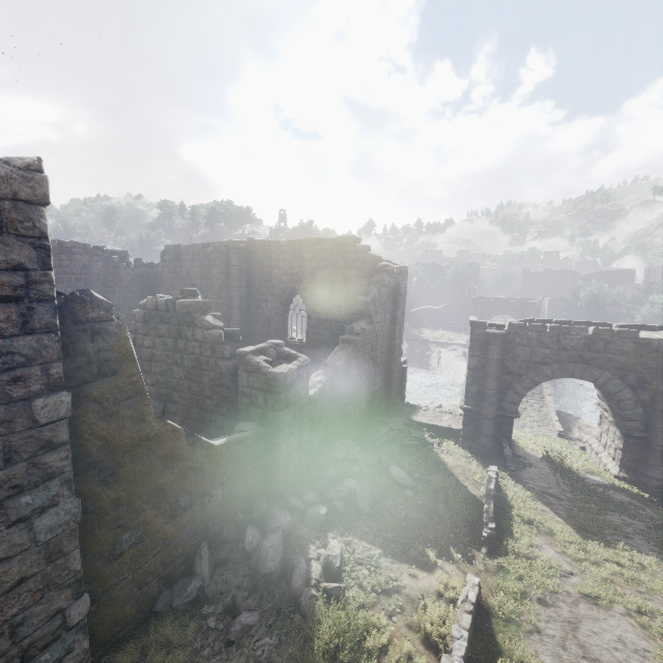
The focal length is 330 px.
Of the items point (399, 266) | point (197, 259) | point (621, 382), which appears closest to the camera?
point (621, 382)

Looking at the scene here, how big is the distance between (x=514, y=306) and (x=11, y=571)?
45.3 m

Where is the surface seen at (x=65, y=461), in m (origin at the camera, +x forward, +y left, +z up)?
(4.16, 3.33, -1.63)

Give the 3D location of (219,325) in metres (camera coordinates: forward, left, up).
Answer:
(9.41, 3.19, 0.16)

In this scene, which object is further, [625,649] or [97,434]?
[625,649]

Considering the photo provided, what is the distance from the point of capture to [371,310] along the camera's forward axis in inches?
548

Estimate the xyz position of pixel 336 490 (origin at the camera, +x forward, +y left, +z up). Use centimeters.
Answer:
(893, -13, -428)

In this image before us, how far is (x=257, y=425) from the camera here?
8133mm

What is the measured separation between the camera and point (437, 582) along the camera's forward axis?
22.0 ft

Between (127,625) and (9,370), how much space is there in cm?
468

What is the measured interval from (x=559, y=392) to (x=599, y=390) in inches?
834

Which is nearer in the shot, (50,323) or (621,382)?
(50,323)

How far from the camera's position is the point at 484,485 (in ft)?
36.9

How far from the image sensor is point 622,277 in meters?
75.0

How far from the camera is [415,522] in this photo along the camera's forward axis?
873cm

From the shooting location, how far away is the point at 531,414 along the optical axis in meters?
22.2

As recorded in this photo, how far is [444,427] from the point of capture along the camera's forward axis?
595 inches

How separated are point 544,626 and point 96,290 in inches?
1065

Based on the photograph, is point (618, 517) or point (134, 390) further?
point (618, 517)

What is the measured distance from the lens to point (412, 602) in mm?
6340

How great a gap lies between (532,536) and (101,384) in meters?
9.74

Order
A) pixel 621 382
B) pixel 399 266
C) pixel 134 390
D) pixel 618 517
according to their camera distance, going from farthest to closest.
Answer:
pixel 399 266 → pixel 621 382 → pixel 618 517 → pixel 134 390

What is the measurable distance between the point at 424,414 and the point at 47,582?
14950 mm
